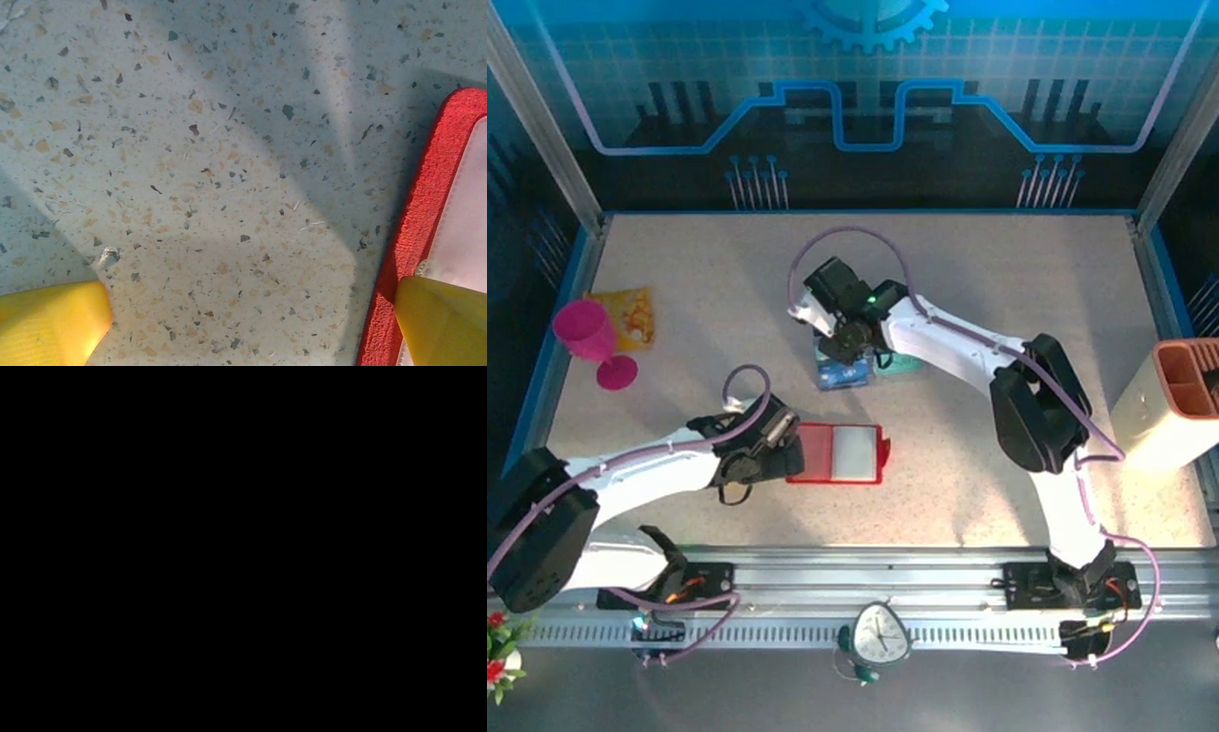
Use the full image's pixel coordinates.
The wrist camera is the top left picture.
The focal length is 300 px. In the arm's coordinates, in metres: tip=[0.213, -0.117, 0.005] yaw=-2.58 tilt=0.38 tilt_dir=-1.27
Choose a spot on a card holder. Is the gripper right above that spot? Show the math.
Card holder: pixel (422, 206)
Where the gripper would land: (247, 291)
Offset right in the image ≈ 0.053 m
Offset up in the image ≈ 0.027 m
Image right, in the arm's axes = (cos(yaw), sin(yaw)) = (cos(-2.58), sin(-2.58)) = (-0.846, -0.533)
Image up, in the arm's axes = (-sin(yaw), cos(yaw)) = (0.533, -0.846)
Move = offset right × image right + offset up × image up = 0.053 × (-0.846, -0.533) + 0.027 × (0.533, -0.846) = (-0.030, -0.051) m
Target = tip + move = (0.213, -0.117) + (-0.030, -0.051) = (0.183, -0.168) m
Length of the move = √((-0.030)² + (-0.051)²) = 0.059 m
Lined up (within 0.02 m)? 0.059 ≥ 0.02, so no
